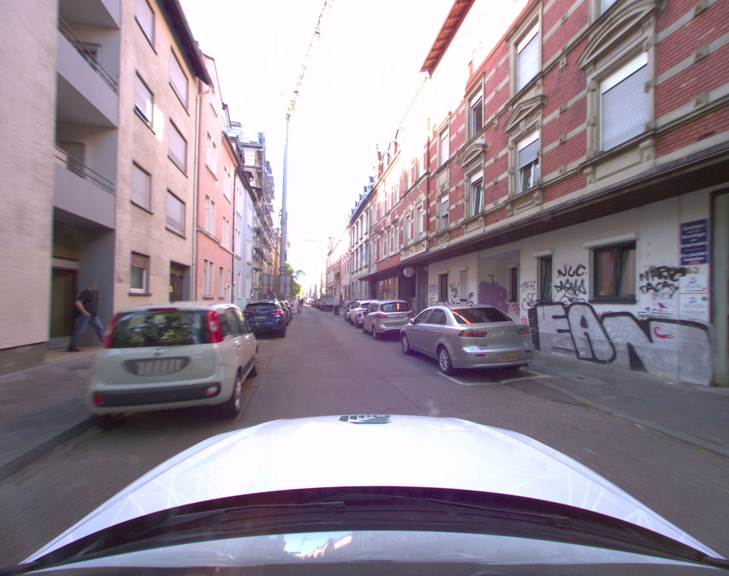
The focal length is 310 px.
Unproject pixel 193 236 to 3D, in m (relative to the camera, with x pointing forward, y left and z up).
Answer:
(14.80, 8.14, 2.42)

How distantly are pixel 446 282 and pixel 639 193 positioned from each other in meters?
9.79

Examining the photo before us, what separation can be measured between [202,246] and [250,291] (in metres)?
15.3

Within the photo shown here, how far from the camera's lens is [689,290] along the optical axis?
576cm

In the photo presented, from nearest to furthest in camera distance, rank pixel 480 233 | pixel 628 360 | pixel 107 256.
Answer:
pixel 628 360
pixel 107 256
pixel 480 233

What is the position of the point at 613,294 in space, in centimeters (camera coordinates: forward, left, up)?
(724, -570, -16)

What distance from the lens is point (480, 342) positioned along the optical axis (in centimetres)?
607

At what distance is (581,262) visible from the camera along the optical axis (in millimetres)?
7977

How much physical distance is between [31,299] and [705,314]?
1230cm

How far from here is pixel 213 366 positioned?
372 cm

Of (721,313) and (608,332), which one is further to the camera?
(608,332)

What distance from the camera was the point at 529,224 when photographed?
27.2 ft

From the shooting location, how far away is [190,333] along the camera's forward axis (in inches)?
146

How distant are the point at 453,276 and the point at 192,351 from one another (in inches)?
493

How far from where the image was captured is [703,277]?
5.58 meters

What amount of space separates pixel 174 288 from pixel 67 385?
9267 mm

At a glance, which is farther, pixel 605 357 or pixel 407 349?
pixel 407 349

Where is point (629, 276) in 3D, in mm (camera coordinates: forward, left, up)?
(7292, -6079, 245)

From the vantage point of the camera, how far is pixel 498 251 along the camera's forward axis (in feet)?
37.4

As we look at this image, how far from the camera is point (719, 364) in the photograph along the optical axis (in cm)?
545

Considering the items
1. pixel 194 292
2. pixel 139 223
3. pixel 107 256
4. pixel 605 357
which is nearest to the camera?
pixel 605 357

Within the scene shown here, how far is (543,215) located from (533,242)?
2234mm

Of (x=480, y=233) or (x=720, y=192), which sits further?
(x=480, y=233)
